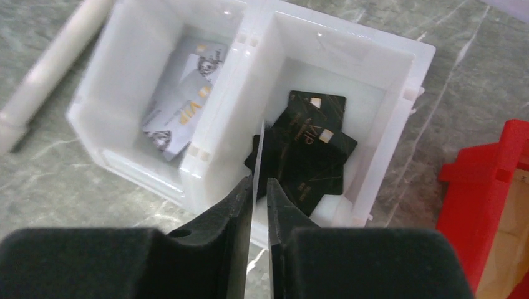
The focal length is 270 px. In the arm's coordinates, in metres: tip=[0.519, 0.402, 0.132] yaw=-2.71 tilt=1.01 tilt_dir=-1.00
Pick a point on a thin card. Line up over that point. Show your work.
Thin card: pixel (261, 149)
Spot straight below the gripper: (288, 182)
Error right in the picture: about -0.025 m
Error up in the picture: about 0.031 m
Picture right, in the arm's axes = (cos(yaw), sin(yaw)) = (cos(-2.71), sin(-2.71)) = (-0.908, -0.418)
Picture up, in the arm's axes = (-sin(yaw), cos(yaw)) = (0.418, -0.908)
Move = error right * picture right + error up * picture up = -0.025 * (-0.908, -0.418) + 0.031 * (0.418, -0.908) = (0.036, -0.018) m
Goal = tip + move = (0.519, 0.402) + (0.036, -0.018) = (0.555, 0.384) m
Length of the move = sqrt(0.036^2 + (-0.018)^2) = 0.040 m
Lined up already (within 0.02 m)? 0.040 >= 0.02, so no
